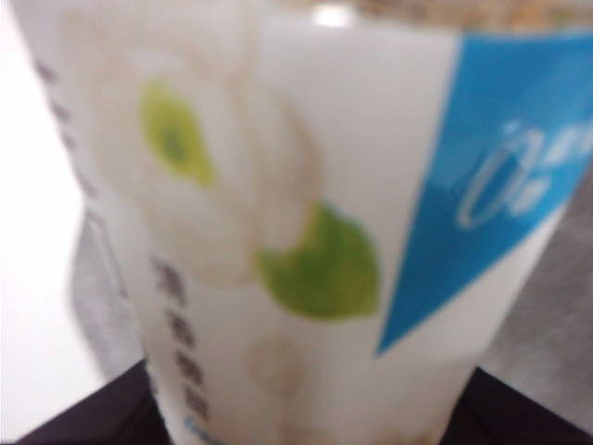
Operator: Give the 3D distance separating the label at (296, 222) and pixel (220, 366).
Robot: 1.0 inches
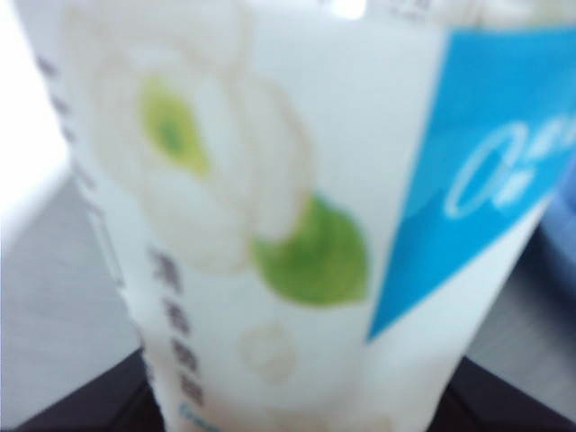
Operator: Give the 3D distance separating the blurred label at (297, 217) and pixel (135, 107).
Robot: 1.3 inches
